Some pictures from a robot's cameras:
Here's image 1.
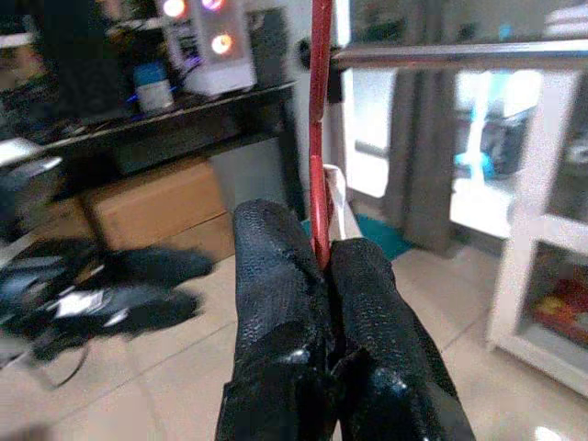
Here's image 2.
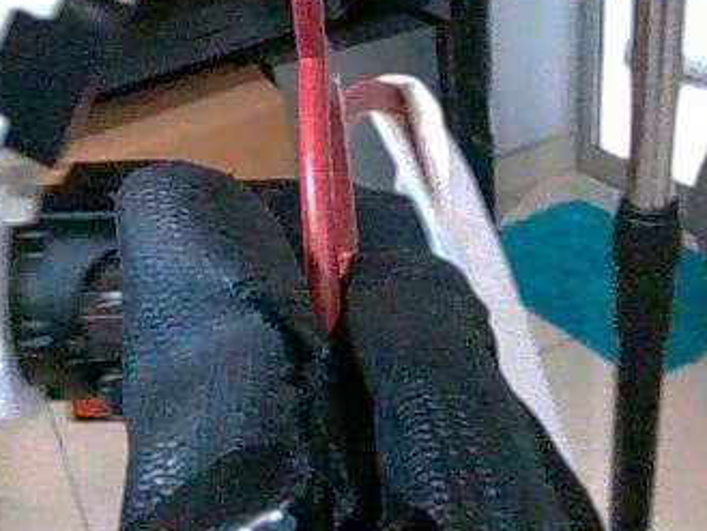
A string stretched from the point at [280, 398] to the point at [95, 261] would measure 6 inches.
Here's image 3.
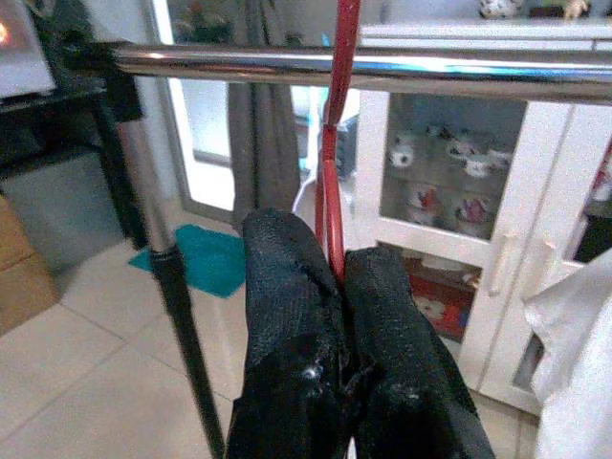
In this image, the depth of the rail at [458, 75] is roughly 7 inches.
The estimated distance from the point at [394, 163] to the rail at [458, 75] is 26 inches.
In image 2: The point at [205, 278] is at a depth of 3 inches.
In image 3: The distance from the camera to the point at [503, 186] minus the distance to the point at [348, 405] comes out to 28 inches.
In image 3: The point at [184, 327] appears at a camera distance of 16 inches.
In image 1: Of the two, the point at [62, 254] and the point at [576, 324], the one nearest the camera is the point at [62, 254].
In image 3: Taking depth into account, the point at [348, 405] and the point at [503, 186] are 33 inches apart.
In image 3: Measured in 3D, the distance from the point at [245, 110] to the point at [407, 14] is 21 inches.
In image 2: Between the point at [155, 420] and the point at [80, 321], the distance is 6 inches.
